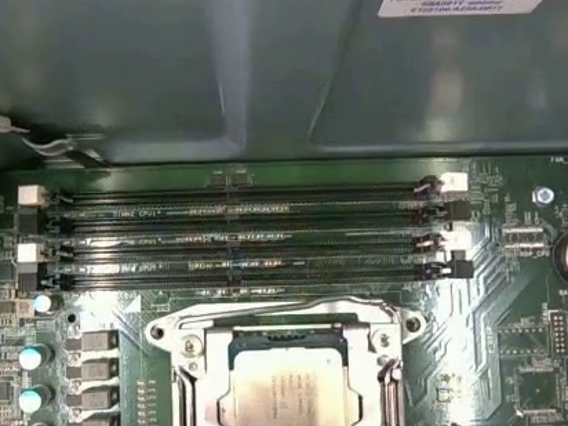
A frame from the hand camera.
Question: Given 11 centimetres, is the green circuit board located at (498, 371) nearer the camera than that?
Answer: no

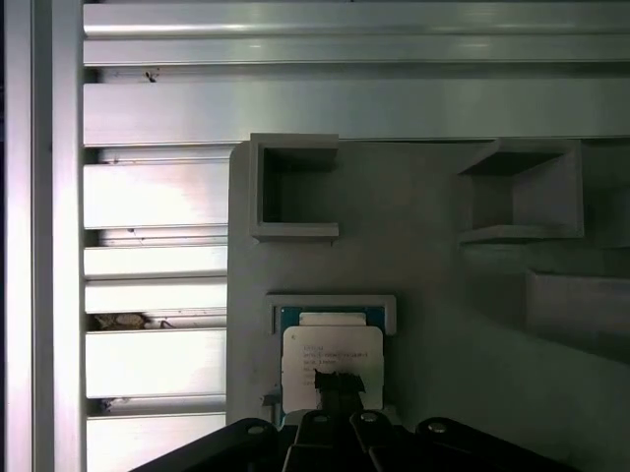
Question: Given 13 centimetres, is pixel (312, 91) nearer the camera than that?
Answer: no

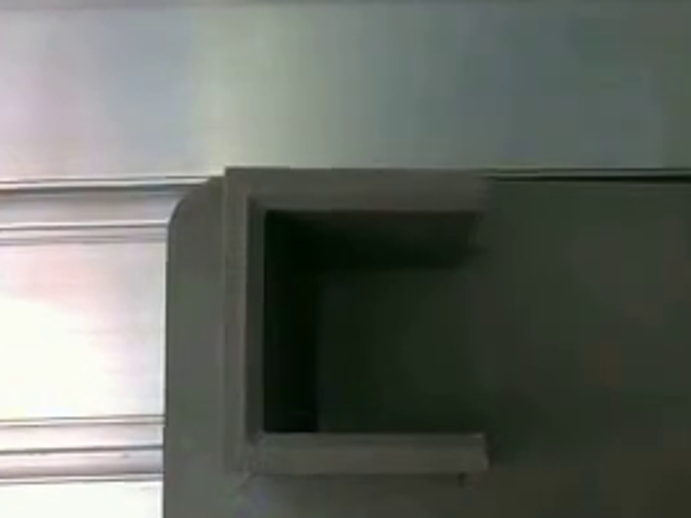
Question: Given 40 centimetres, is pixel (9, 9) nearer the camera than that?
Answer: yes

